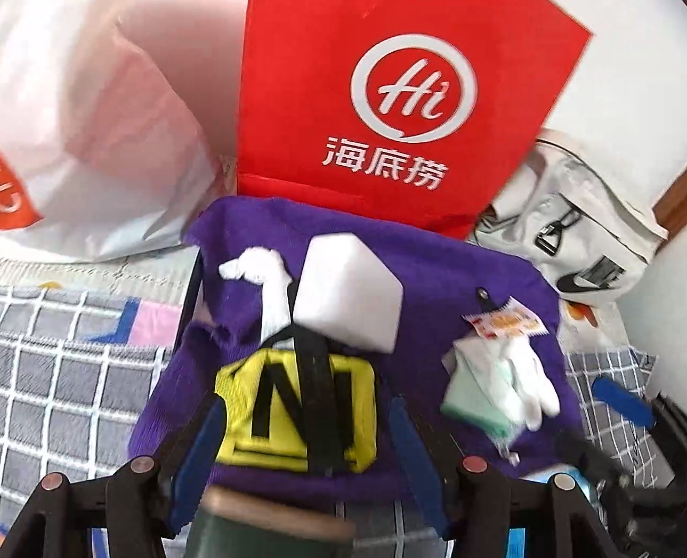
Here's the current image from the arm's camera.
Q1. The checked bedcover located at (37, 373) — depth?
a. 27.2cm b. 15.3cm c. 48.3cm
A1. b

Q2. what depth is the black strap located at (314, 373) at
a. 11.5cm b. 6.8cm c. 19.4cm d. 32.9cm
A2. c

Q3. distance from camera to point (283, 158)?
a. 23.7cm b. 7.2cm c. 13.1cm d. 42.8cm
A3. a

